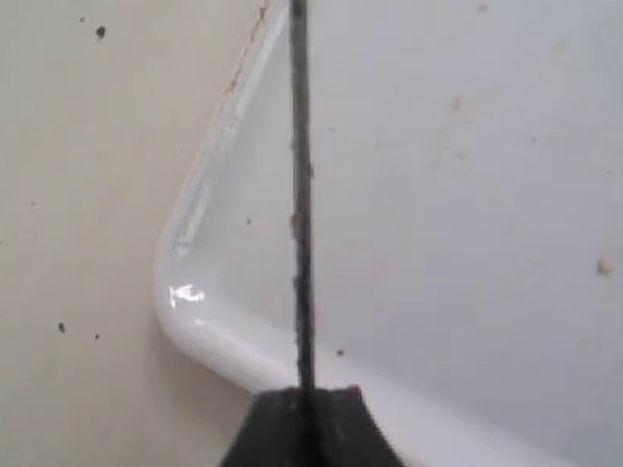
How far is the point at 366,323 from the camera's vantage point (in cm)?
20.9

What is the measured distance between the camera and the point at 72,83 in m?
0.319

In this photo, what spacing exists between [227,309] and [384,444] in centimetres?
14.3

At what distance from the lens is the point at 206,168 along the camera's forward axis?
0.827 feet

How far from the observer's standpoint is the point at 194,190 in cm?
25.1

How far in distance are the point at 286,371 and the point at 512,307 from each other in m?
0.064

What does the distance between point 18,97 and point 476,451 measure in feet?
0.829

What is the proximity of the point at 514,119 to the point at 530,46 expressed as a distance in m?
0.021

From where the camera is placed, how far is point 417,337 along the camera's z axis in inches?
7.86

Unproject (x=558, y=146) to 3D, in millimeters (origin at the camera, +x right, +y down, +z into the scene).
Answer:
(61, -22, 195)

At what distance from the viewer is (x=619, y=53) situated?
0.194 metres

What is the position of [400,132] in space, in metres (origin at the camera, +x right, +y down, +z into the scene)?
(0.025, -0.029, 0.222)

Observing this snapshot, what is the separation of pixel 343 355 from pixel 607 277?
0.070 m

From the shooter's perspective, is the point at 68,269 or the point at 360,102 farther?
the point at 68,269

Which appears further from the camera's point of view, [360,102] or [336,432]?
[360,102]

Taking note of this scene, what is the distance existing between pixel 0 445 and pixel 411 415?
6.35 inches

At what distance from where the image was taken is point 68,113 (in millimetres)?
314

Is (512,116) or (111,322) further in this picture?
(111,322)

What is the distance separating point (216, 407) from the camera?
23.0cm

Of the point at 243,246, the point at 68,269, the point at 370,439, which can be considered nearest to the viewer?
the point at 370,439

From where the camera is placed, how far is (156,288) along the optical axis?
0.247 meters

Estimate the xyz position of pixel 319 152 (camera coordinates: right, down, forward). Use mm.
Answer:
(2, -24, 235)

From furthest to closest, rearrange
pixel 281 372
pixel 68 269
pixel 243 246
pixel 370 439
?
1. pixel 68 269
2. pixel 243 246
3. pixel 281 372
4. pixel 370 439
